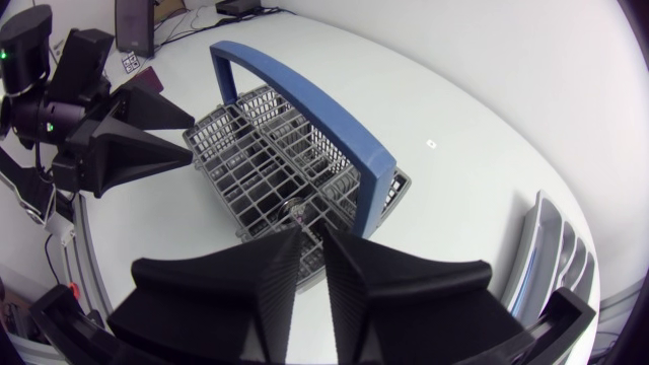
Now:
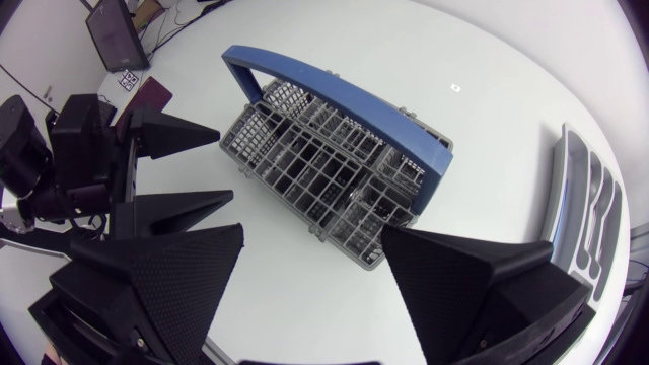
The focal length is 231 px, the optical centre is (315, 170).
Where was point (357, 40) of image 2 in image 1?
[346, 82]
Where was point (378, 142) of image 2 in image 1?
[331, 164]
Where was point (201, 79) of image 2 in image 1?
[194, 82]
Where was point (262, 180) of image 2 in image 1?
[207, 175]
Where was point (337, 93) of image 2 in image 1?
[291, 84]
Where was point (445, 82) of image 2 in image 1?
[421, 136]
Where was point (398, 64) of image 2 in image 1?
[379, 111]
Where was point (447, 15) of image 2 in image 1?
[440, 78]
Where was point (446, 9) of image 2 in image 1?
[441, 72]
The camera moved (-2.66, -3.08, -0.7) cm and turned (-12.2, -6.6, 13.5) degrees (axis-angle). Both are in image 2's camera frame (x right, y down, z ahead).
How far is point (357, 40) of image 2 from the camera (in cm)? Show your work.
Same point in image 1: (346, 82)
Lens distortion: too large to triangulate
Depth ≈ 43.1 cm
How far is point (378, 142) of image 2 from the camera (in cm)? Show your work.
Same point in image 1: (331, 164)
Lens distortion: small
With the camera's turn undone = (331, 164) rotated by (12.2, 6.6, -13.5) degrees = (351, 107)
Disparity in y = 107 − 142 = -35 px
Pixels from centre = 107 − 170 = -63 px
Depth = (focal length × move down − pixels from centre × move ahead) / disparity = (231 × (-3.08) − (-63) × (-0.7)) / (-35) = (-711.48 − 44.1) / (-35) = -755.58 / (-35) = 21.6 cm
